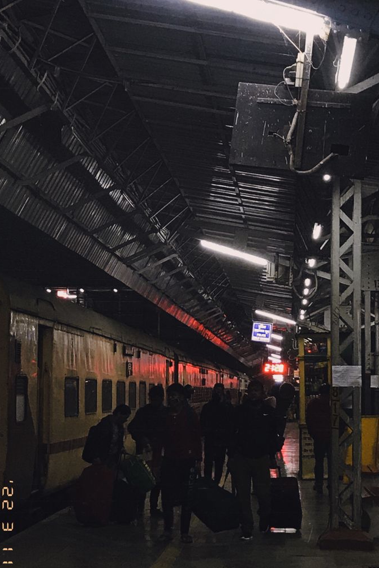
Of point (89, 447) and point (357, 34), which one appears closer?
point (357, 34)

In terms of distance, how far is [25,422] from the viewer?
11.3 meters

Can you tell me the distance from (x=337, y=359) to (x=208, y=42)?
3933 millimetres

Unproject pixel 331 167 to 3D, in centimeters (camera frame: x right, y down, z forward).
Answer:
(151, -124, 932)

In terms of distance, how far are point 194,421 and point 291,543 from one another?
6.03 feet

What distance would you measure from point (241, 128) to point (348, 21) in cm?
210

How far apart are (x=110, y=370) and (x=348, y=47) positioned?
33.9 feet

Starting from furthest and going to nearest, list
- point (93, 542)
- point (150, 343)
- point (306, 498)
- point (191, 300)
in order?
point (191, 300) → point (150, 343) → point (306, 498) → point (93, 542)

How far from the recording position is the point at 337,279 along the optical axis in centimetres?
1037

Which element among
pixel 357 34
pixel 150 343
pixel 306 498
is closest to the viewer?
pixel 357 34

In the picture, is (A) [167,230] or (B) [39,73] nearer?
(B) [39,73]

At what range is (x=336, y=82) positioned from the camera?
29.7ft

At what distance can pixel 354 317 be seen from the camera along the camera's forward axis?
33.7ft

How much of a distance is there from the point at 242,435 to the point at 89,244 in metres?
7.41

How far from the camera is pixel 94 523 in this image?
11333 mm

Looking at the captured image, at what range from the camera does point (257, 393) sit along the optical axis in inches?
428

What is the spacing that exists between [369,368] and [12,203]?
724 centimetres

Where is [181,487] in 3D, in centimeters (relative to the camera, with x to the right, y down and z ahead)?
(-9, 245, 1051)

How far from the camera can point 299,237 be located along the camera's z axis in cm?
1619

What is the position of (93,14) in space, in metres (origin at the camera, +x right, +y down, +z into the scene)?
(-1.03, -2.89, 9.38)

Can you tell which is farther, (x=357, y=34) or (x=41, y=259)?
(x=41, y=259)

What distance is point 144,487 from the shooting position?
468 inches

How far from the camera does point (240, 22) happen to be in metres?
8.56
